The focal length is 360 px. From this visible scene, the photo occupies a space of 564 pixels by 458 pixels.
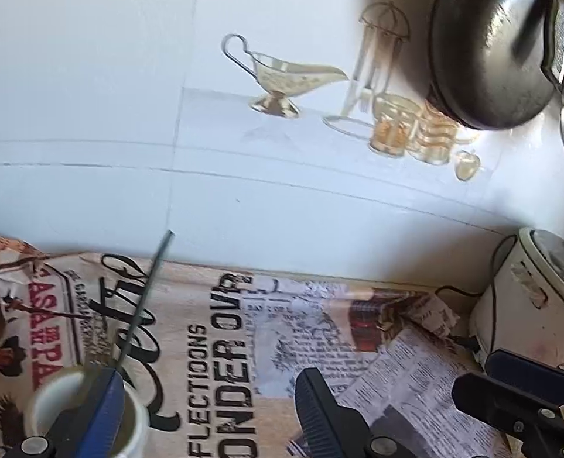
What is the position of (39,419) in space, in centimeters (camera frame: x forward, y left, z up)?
(18.7, 17.0, -13.4)

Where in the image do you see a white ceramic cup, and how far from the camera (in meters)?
(132, 438), 0.201 meters

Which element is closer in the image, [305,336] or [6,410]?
[6,410]

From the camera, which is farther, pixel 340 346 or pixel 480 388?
pixel 340 346

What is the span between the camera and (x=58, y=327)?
0.355 meters

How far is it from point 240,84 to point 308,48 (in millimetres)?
81

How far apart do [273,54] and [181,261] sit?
0.278 m

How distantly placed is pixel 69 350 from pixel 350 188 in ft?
1.271

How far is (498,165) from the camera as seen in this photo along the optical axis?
472mm

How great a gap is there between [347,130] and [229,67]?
14.8 cm

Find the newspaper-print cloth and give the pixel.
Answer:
(210, 318)

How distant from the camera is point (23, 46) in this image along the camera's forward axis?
262 millimetres

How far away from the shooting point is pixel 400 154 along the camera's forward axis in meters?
0.434

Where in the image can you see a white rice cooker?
(550, 306)

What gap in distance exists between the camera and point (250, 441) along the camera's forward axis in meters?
0.316

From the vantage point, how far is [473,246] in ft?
1.809

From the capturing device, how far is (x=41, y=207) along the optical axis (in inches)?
14.23

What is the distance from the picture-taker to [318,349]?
0.452 meters

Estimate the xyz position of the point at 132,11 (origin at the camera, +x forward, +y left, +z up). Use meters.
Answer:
(0.281, 0.128, 0.217)

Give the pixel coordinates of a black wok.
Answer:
(491, 37)

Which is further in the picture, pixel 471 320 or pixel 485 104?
pixel 471 320
